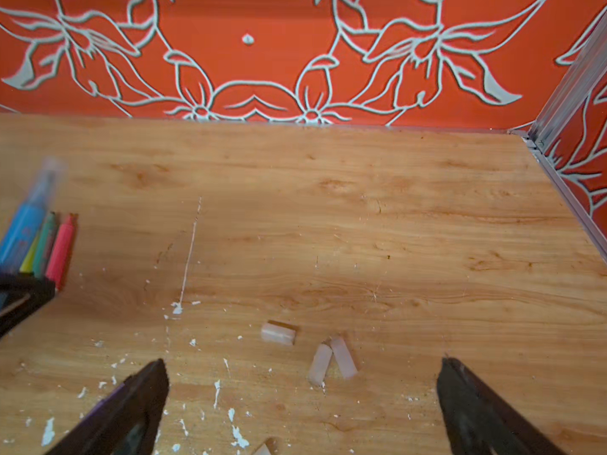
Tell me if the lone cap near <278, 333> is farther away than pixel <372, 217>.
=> No.
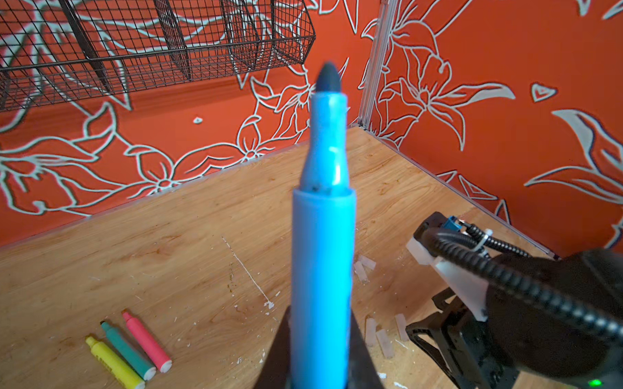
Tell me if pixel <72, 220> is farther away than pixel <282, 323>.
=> Yes.
